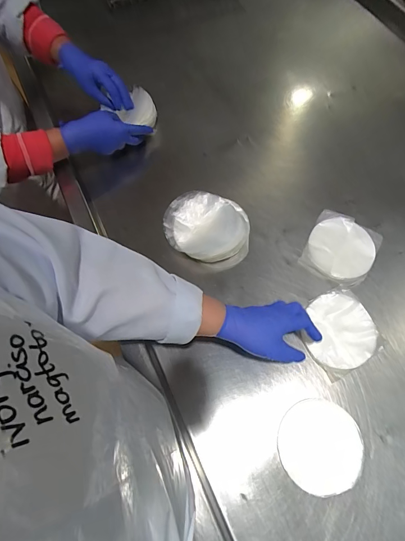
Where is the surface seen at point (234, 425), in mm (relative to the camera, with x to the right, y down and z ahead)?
(50, 236, 516)

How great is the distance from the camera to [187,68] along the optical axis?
2.690 feet

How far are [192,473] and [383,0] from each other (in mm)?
1391

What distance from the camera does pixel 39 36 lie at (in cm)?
69.0

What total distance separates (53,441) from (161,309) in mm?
233

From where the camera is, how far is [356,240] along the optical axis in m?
0.616

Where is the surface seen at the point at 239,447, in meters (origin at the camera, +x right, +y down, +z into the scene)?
(0.056, 0.264, 0.506)

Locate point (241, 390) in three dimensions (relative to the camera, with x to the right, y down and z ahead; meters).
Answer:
(0.063, 0.191, 0.536)

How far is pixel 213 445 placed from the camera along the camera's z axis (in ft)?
1.671

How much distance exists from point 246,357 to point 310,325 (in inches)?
4.78

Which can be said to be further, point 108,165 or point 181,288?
point 108,165

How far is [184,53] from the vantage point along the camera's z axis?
32.45 inches

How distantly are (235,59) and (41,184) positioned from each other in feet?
2.223

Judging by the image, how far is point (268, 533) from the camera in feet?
1.528

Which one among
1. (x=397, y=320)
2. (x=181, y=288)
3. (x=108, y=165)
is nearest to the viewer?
(x=181, y=288)

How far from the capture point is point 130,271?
40.3 centimetres

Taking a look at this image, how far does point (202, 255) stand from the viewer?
1.926ft

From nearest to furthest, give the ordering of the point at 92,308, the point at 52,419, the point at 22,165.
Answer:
the point at 52,419 < the point at 92,308 < the point at 22,165

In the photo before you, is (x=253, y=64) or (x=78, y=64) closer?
(x=78, y=64)

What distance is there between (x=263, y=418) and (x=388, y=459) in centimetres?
19.1

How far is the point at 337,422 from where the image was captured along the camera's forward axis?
1.650 feet

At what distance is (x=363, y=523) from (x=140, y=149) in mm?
764

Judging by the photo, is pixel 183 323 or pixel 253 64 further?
pixel 253 64
